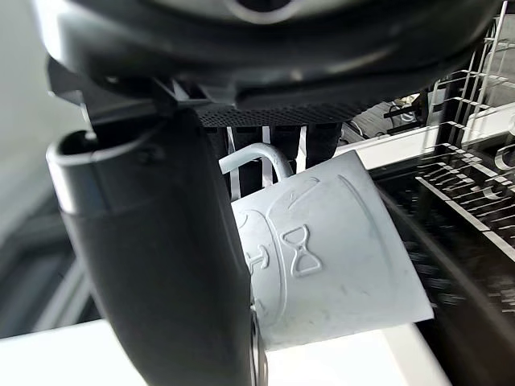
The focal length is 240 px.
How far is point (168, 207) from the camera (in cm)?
5.0
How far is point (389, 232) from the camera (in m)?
0.08
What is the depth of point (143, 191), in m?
0.05
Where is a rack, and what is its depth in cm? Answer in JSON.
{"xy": [475, 185], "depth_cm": 48.4}
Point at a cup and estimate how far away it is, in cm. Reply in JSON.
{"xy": [339, 250], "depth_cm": 8.5}
